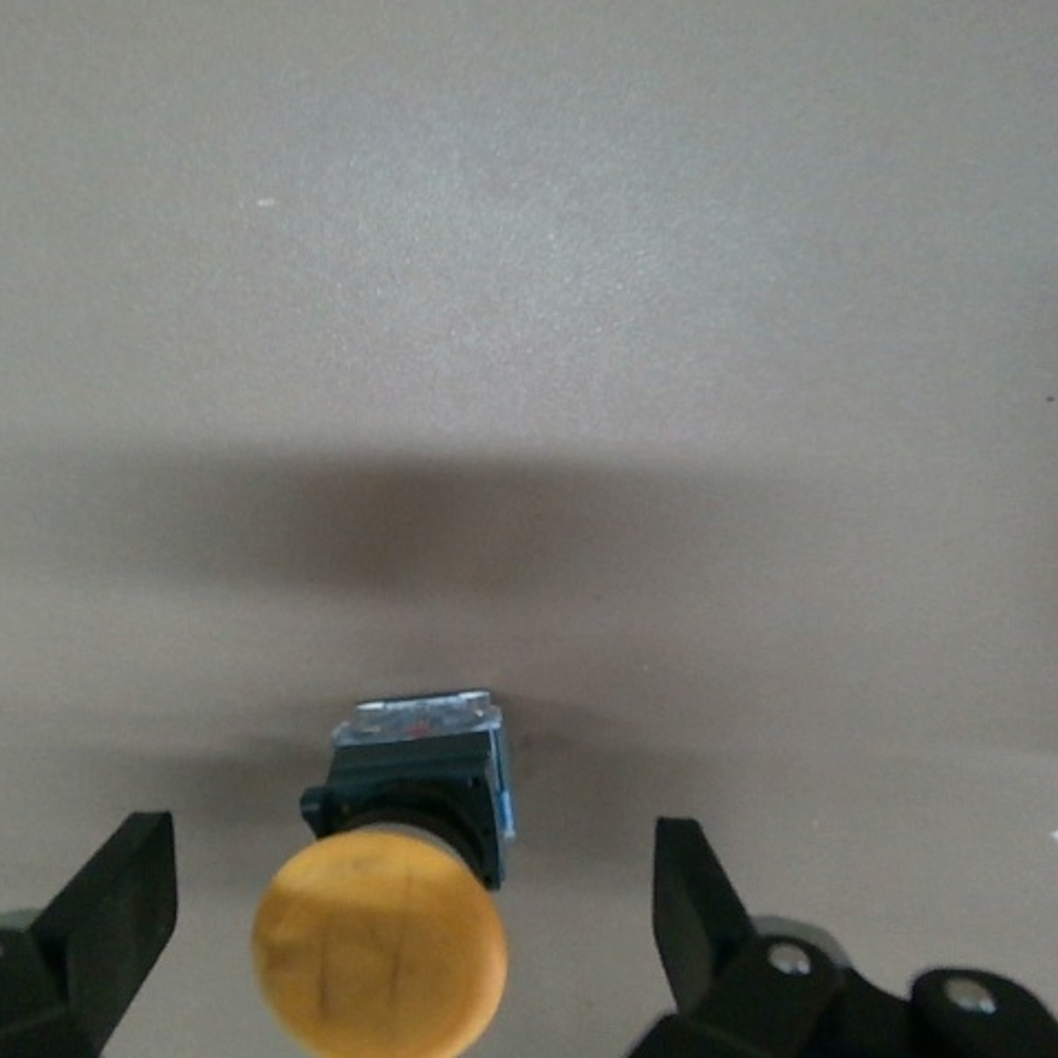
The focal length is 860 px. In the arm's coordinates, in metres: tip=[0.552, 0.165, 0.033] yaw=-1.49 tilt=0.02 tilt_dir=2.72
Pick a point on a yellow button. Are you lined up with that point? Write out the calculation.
Yellow button: pixel (378, 935)
Going straight down, the gripper lands at: (423, 842)
Offset right in the image ≈ -0.003 m
Offset up in the image ≈ 0.007 m, after correcting for the viewing angle (in raw pixels, the point is below the landing spot)
Image right, in the arm's axes = (cos(yaw), sin(yaw)) = (cos(-1.49), sin(-1.49)) = (0.081, -0.997)
Image up, in the arm's axes = (-sin(yaw), cos(yaw)) = (0.997, 0.081)
Move = offset right × image right + offset up × image up = -0.003 × (0.081, -0.997) + 0.007 × (0.997, 0.081) = (0.007, 0.004) m
Target = tip + move = (0.552, 0.165) + (0.007, 0.004) = (0.559, 0.169) m
Distance to move = √(0.007² + 0.004²) = 0.008 m
Lined up (within 0.02 m)? 0.008 < 0.02, so yes
